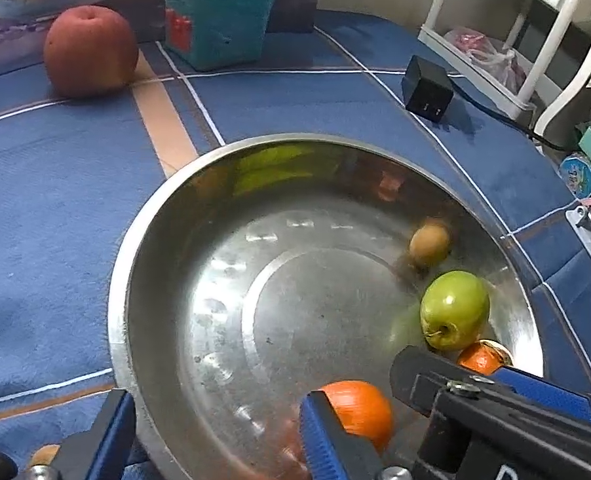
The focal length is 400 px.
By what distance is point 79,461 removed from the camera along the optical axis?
6.9 centimetres

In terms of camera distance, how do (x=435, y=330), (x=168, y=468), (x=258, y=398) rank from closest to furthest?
(x=168, y=468) < (x=258, y=398) < (x=435, y=330)

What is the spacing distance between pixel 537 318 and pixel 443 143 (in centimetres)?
19.4

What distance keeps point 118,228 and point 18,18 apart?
0.831 ft

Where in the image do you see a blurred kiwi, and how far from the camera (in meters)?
(430,242), 0.235 meters

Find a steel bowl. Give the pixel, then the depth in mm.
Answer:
[135, 251], 166 mm

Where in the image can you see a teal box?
(217, 18)

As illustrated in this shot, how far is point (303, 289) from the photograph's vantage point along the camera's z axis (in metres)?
0.217

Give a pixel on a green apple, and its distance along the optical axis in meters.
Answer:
(454, 308), 0.194 meters

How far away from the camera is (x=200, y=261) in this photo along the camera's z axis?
8.09 inches

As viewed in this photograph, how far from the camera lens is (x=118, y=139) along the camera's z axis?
25.0 centimetres

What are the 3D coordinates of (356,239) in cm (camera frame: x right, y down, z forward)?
(3.8, -0.1, 24.9)

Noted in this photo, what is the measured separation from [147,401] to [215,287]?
80 millimetres

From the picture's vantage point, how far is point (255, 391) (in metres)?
0.176

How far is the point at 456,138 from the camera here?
1.210 feet

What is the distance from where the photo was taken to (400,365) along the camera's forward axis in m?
0.133

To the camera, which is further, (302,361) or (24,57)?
(24,57)

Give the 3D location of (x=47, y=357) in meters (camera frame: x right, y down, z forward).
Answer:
(-0.113, 0.053, 0.154)

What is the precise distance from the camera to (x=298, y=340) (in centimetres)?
19.8

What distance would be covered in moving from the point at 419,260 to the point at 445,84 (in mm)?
211

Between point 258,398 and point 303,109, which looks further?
point 303,109

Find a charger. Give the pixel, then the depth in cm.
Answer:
[426,87], 35.0 cm
